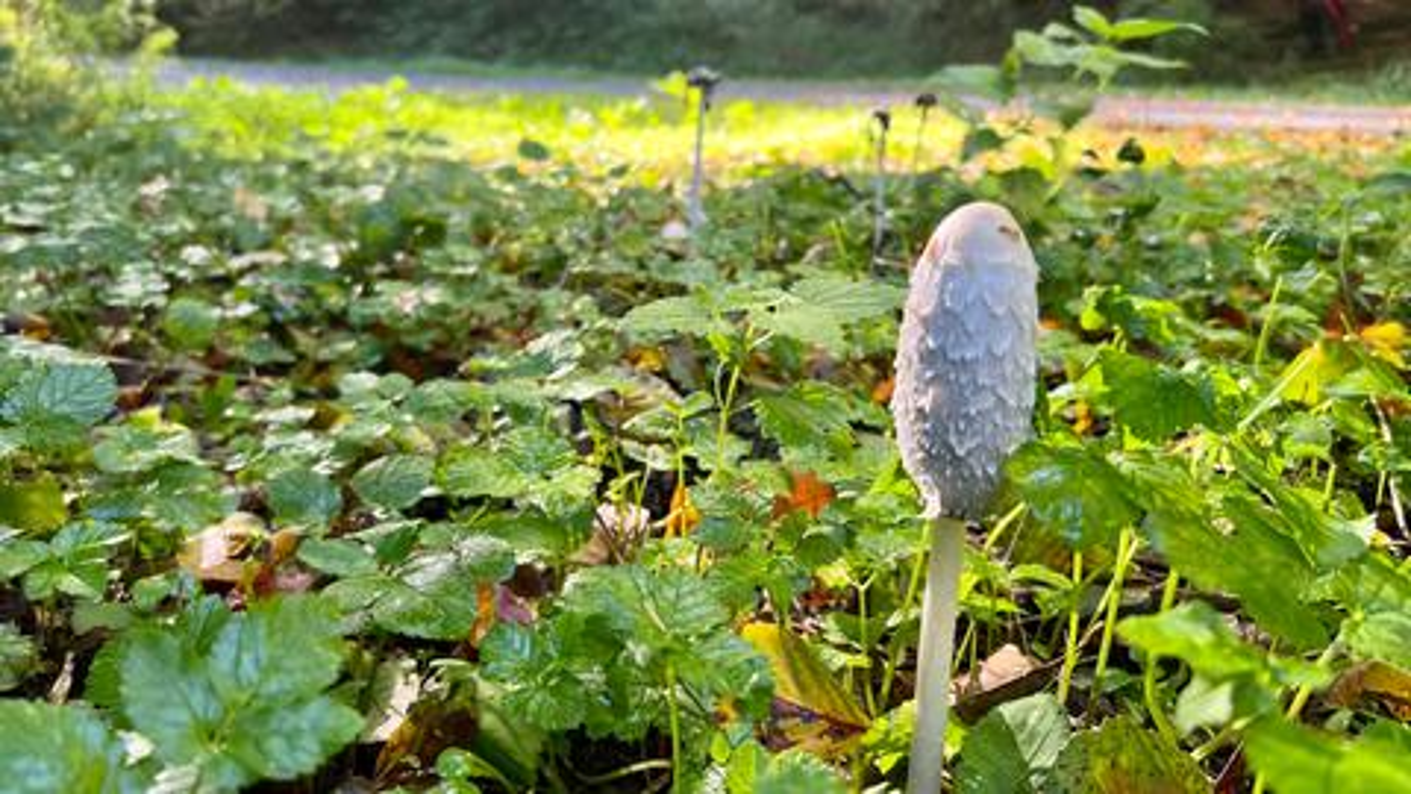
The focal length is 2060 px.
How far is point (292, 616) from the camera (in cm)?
55.8
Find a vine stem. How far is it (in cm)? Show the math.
Location: (1112, 604)
Edges: (1094, 701), (1130, 530)
Span in pixels = √((1130 − 1094)² + (701 − 530)²) = 175 px
Physical span ≈ 6.0 cm
Distance = focal length × physical span ÷ span in pixels = 2060 × 6.0 ÷ 175 = 70.6 cm
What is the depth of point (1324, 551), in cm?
61.1
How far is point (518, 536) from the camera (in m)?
0.728
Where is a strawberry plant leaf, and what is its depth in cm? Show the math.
Location: (1074, 492)
Edges: (1012, 457), (1127, 524)
Span in pixels = √((1127 − 1012)² + (524 − 457)²) = 133 px
Physical span ≈ 3.9 cm
Distance = focal length × physical span ÷ span in pixels = 2060 × 3.9 ÷ 133 = 60.4 cm
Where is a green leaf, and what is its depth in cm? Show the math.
Location: (421, 586)
Edges: (327, 595), (512, 571)
Span in pixels = √((512 − 327)² + (595 − 571)²) = 187 px
Physical span ≈ 6.3 cm
Distance = focal length × physical span ÷ span in pixels = 2060 × 6.3 ÷ 187 = 69.4 cm
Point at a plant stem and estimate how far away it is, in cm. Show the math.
Location: (1150, 669)
Edges: (1156, 730), (1171, 571)
Span in pixels = √((1171 − 1156)² + (730 − 571)²) = 160 px
Physical span ≈ 5.2 cm
Distance = focal length × physical span ÷ span in pixels = 2060 × 5.2 ÷ 160 = 67.0 cm
